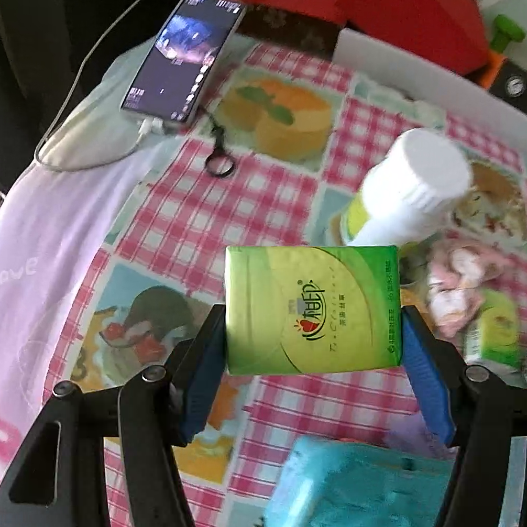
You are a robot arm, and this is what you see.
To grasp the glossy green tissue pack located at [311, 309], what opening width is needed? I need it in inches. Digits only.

2.3

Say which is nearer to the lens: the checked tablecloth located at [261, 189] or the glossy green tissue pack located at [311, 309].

glossy green tissue pack

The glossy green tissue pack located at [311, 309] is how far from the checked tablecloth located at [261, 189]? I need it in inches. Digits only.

6.4

